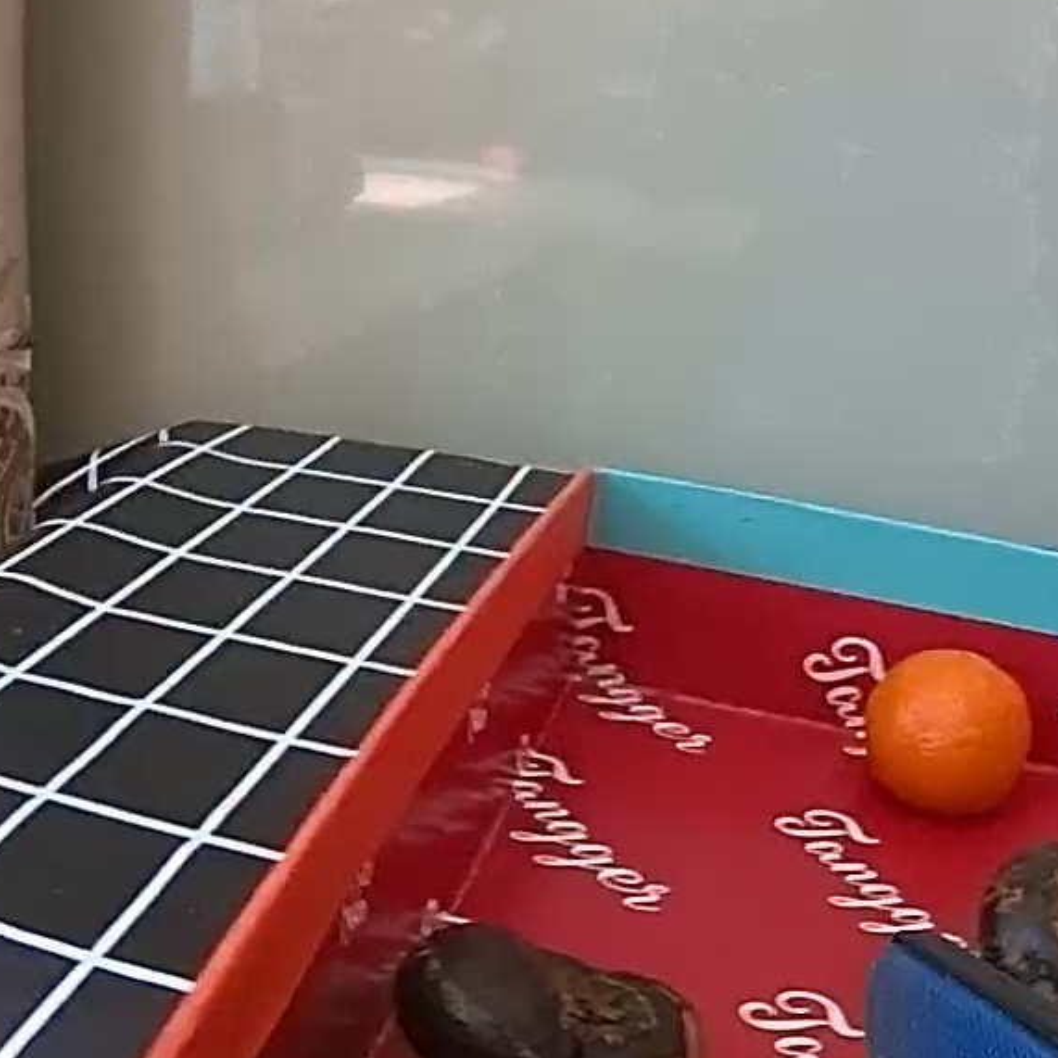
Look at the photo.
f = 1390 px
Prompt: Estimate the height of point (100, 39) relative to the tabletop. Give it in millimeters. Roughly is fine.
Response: It's 149 mm up.

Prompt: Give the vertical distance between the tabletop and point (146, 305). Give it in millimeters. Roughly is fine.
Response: It's 31 mm up.

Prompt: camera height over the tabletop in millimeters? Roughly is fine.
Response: The camera is at 156 mm.

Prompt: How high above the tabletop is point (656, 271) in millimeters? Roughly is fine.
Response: It's 70 mm up.

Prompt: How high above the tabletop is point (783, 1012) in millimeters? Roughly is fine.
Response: It's 0 mm up.

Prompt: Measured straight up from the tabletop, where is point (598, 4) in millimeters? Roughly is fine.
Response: Its height is 172 mm.

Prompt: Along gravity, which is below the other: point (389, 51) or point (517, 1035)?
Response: Point (517, 1035) is lower.

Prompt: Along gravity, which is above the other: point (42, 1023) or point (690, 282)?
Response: Point (690, 282) is higher.

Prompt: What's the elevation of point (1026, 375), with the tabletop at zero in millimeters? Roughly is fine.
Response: It's 53 mm up.

